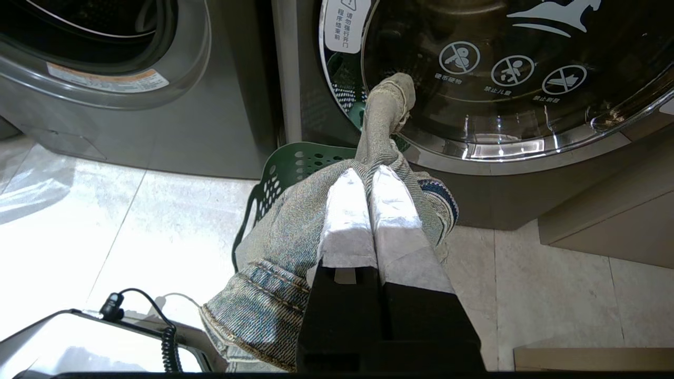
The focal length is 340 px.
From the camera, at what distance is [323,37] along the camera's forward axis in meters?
0.465

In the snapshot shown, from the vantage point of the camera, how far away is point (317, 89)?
1.896 feet

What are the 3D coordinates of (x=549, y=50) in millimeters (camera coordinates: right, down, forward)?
(275, -180, 443)

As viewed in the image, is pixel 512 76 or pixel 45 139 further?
pixel 45 139

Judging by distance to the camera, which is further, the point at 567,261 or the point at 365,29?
the point at 567,261

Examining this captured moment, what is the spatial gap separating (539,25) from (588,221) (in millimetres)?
597

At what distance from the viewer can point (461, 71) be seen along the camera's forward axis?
1.614 ft

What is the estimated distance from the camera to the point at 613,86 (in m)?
0.486

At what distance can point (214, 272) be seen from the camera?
87.5cm

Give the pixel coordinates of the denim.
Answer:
(274, 236)

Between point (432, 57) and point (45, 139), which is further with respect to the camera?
point (45, 139)

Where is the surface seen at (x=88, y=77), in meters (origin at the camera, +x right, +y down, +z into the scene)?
(-0.510, -0.227, 0.691)

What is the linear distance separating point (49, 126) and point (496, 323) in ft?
4.008

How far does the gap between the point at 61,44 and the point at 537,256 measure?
1.246 m

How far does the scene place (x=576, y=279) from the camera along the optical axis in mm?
950

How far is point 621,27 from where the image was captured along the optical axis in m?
0.410

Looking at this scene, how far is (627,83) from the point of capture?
0.482 meters

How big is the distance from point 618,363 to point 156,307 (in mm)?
944

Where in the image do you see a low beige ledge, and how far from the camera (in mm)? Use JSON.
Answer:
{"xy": [605, 221], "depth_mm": 774}
